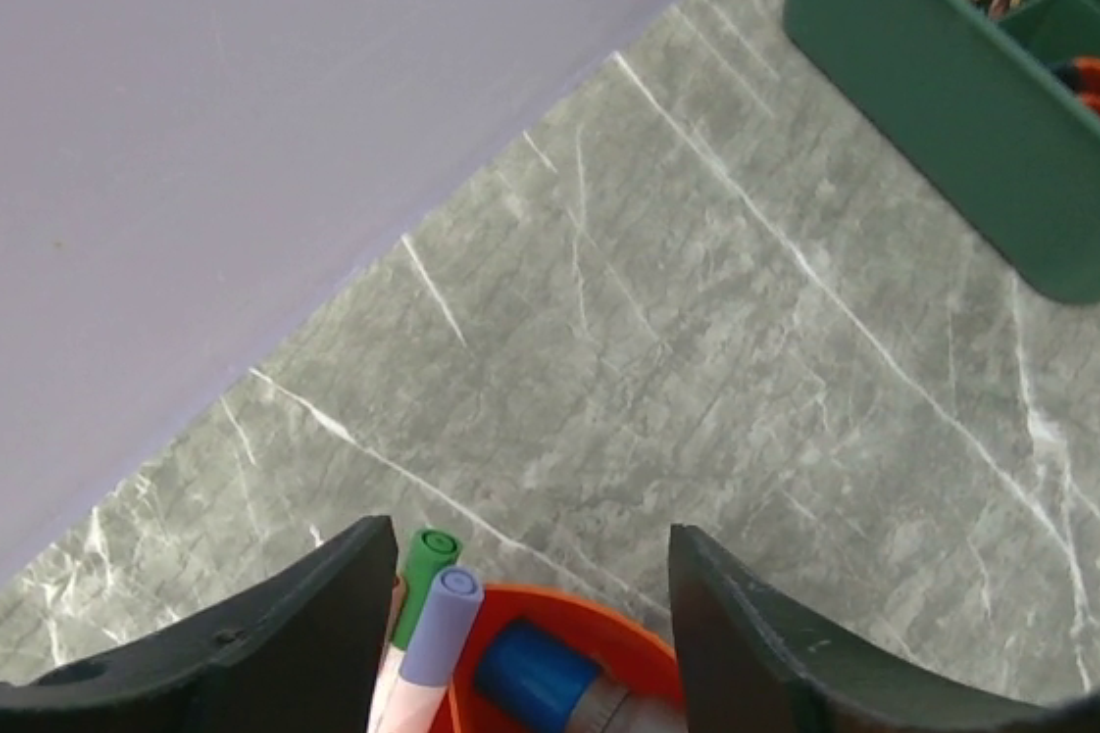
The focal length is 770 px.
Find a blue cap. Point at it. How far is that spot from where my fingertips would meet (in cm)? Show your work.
Where the fingertips would meet: at (531, 539), depth ≈ 14.9 cm
Blue cap: at (532, 673), depth ≈ 21.3 cm
Ahead = object depth − fingertip depth = 21.3 − 14.9 = 6.4 cm
Right of the fingertips ≈ -0.2 cm
Down from the fingertips ≈ 4.5 cm
Straight-line distance = √(ahead² + right² + down²) = √(6.4² + (-0.2)² + 4.5²) = 7.8 cm
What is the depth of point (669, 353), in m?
0.331
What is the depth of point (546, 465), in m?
0.315
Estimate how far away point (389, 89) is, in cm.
30.5
